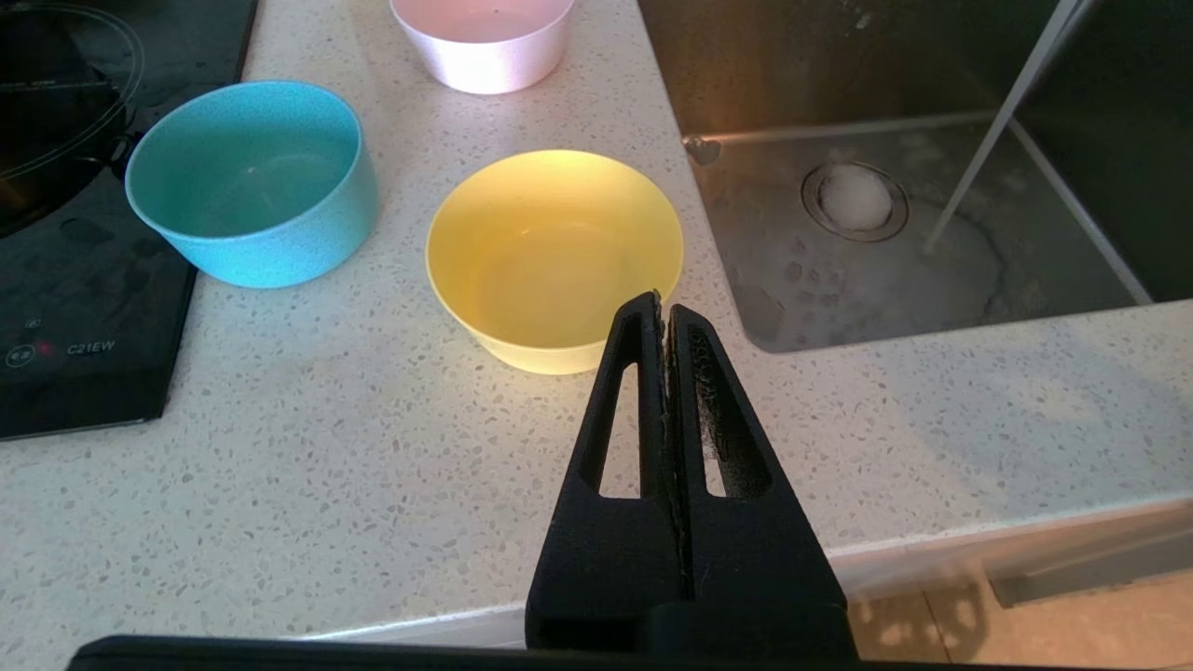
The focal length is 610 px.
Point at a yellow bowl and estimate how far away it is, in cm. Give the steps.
Position in the image: (555, 256)
Opposite edges: (469, 332), (637, 170)
Size in the image = √((637 − 469)² + (332 − 170)²) = 233 px
Actual size ≈ 12.0 cm
Distance from the camera = focal length × actual size / size in the image = 610 × 12.0 / 233 = 31.4 cm
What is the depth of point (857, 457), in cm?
28.1
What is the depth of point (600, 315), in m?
0.311
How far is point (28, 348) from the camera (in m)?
0.301
